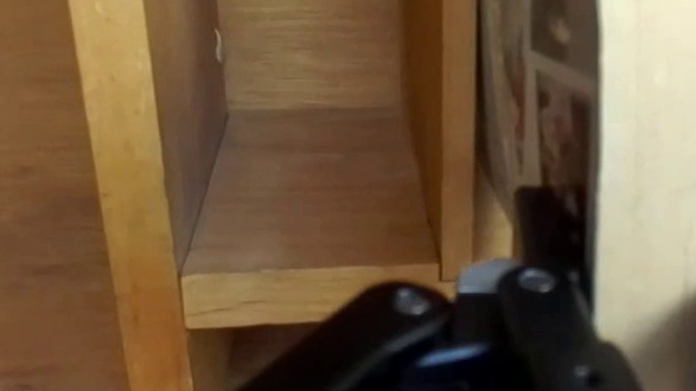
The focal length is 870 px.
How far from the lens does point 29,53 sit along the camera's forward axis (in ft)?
1.150

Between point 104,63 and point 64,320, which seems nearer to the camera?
point 104,63

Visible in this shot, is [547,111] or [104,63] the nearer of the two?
[547,111]

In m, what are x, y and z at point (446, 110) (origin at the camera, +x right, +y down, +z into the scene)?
(0.027, -0.023, 0.232)

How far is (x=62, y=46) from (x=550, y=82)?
250 mm

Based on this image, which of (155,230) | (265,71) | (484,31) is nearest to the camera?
(484,31)

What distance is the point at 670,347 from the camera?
0.134 m

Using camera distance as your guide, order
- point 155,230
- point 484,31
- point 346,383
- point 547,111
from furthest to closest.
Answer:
1. point 155,230
2. point 484,31
3. point 547,111
4. point 346,383

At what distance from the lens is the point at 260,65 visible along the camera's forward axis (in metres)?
0.359

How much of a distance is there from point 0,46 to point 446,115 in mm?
201

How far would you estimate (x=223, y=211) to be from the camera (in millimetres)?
281

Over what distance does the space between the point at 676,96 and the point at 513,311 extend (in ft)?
0.125

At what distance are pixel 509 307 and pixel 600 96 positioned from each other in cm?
3.3

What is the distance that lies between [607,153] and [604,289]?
0.87 inches

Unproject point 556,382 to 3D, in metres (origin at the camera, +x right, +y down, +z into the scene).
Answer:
(0.023, 0.021, 0.096)

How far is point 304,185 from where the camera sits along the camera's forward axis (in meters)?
0.297

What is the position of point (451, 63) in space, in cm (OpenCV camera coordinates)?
(2.7, -3.5, 22.7)

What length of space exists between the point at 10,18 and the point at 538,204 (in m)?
0.259

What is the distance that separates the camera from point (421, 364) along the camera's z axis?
4.54 inches

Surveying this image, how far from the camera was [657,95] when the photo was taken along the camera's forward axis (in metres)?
0.119

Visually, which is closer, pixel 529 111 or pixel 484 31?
pixel 529 111

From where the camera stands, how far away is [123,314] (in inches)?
9.77

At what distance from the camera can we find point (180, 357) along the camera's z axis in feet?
0.832
